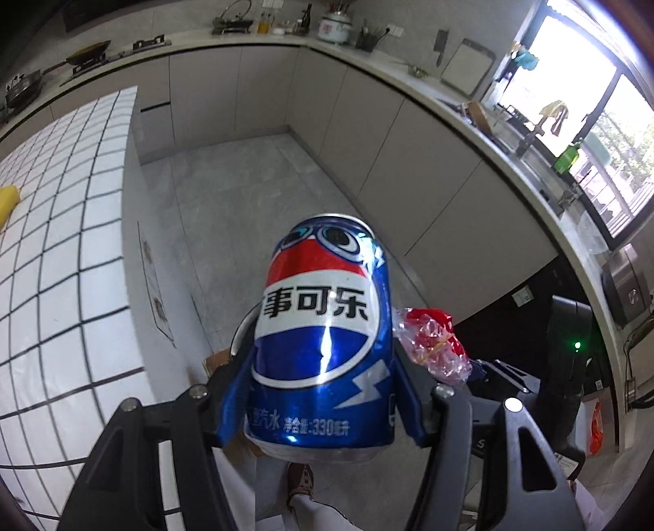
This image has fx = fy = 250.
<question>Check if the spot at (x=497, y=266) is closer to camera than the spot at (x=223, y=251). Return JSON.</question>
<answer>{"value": true}</answer>
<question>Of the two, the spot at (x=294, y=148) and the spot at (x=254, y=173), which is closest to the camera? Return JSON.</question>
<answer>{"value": "spot at (x=254, y=173)"}</answer>
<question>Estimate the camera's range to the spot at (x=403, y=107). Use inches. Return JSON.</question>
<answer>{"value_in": 33.7}</answer>
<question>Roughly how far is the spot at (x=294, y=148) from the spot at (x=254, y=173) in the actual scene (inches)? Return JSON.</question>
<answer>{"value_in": 17.3}</answer>
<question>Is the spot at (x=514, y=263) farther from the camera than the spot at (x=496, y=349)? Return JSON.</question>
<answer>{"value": false}</answer>
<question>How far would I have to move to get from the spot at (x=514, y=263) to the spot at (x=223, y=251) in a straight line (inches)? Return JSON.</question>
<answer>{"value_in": 49.8}</answer>
